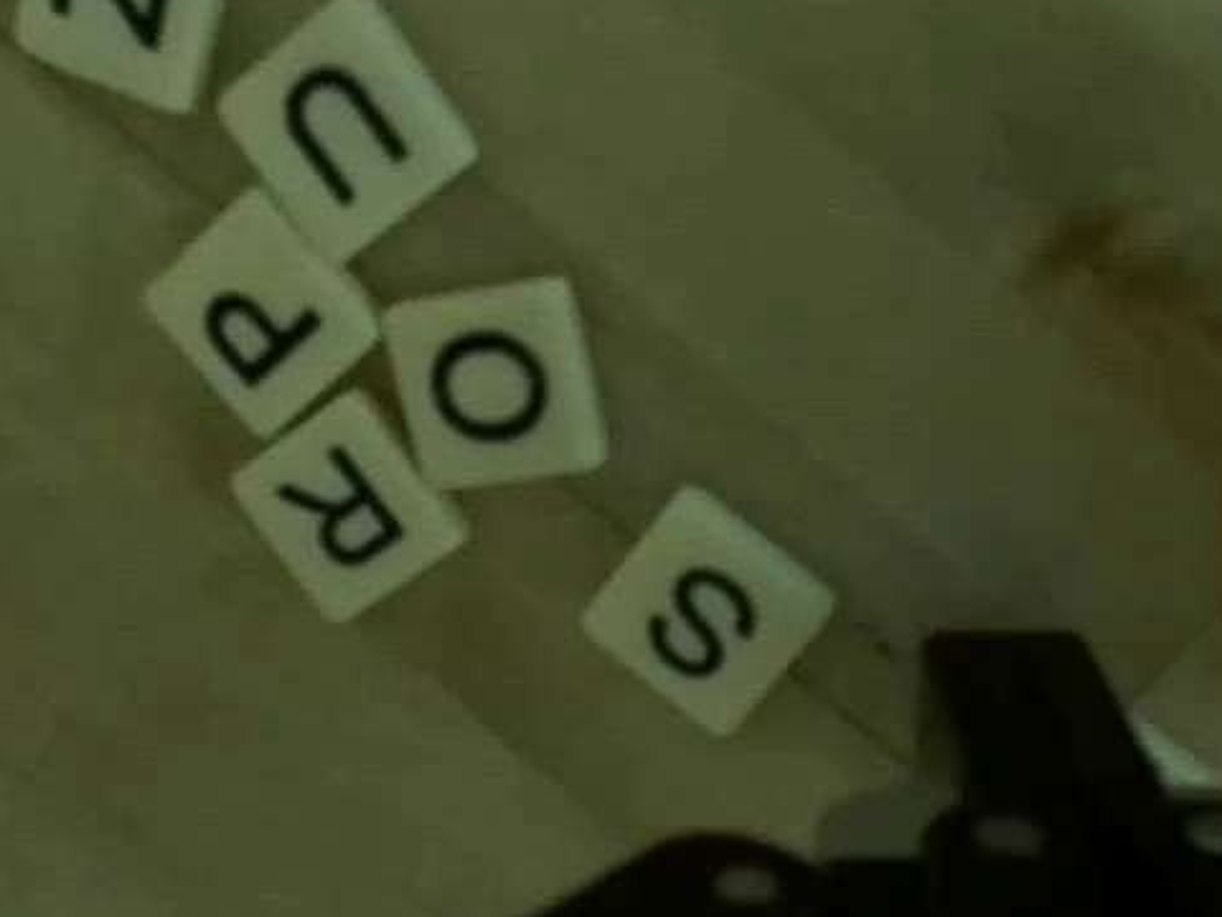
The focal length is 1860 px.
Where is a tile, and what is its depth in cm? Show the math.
Pixel: (346, 125)
Opposite edges: (283, 44), (410, 209)
Span in pixels = √((410 - 283)² + (209 - 44)²) = 208 px
Actual span ≈ 1.9 cm
Distance from the camera = focal length × actual span / span in pixels = 1860 × 1.9 / 208 = 17.0 cm
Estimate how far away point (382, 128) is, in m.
0.170
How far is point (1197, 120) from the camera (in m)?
0.154
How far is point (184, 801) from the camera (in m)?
0.210
